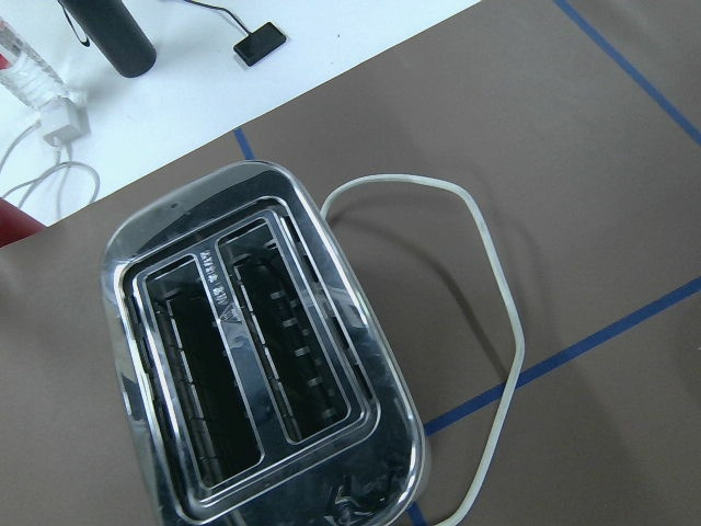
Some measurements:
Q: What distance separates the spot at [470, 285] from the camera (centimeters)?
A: About 47.3 centimeters.
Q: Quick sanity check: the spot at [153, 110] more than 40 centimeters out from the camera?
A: Yes.
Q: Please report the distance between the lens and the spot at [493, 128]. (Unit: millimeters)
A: About 535 millimeters.
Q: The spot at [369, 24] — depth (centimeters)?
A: About 74.5 centimeters.
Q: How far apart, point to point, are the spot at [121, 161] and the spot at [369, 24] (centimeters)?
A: About 41.4 centimeters.
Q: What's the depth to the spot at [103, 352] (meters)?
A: About 0.518 meters.
